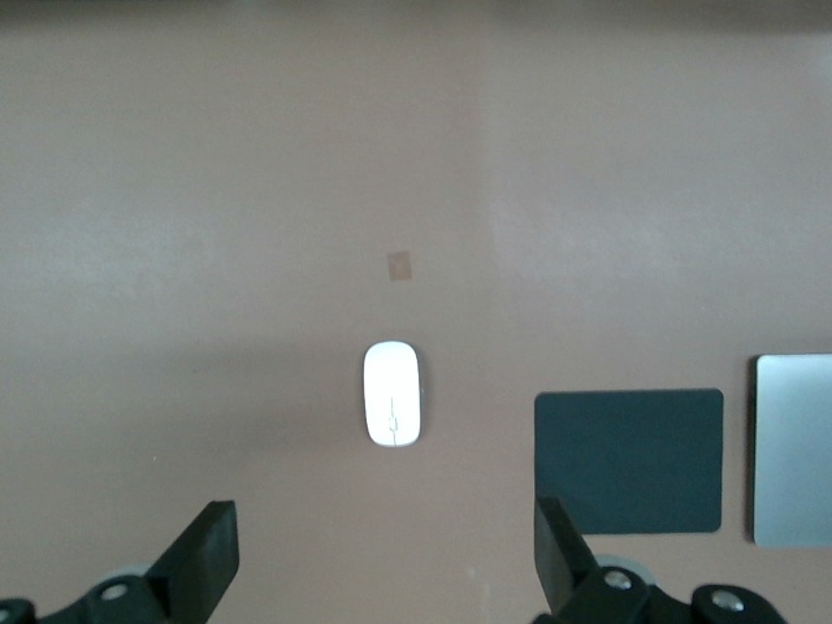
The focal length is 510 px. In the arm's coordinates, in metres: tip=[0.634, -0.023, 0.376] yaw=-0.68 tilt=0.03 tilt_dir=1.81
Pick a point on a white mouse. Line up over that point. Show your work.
White mouse: at (391, 364)
Where the gripper would land: (418, 349)
Gap right in the image: about -0.028 m
Gap up in the image: about -0.015 m
Image right, in the arm's axes = (cos(yaw), sin(yaw)) = (cos(-0.68), sin(-0.68)) = (0.778, -0.629)
Image up, in the arm's axes = (-sin(yaw), cos(yaw)) = (0.629, 0.778)
Move = gap right * image right + gap up * image up = -0.028 * (0.778, -0.629) + (-0.015) * (0.629, 0.778) = (-0.031, 0.006) m
New position = tip + move = (0.634, -0.023) + (-0.031, 0.006) = (0.603, -0.017) m
Distance to move = sqrt((-0.031)^2 + 0.006^2) = 0.032 m
Lined up before the move (within 0.02 m)? 0.032 >= 0.02, so no
